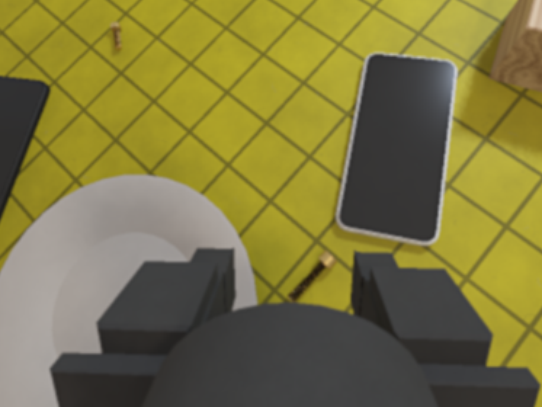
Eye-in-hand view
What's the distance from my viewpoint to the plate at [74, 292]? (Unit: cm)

roughly 29 cm

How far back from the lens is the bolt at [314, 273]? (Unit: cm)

roughly 26 cm

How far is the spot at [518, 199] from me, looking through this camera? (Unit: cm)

roughly 25 cm

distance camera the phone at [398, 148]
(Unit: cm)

roughly 27 cm

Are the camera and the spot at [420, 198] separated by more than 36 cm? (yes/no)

no

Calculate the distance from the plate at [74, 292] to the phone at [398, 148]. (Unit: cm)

roughly 27 cm

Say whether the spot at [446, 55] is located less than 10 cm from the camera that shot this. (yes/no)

no

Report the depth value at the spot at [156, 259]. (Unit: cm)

roughly 29 cm

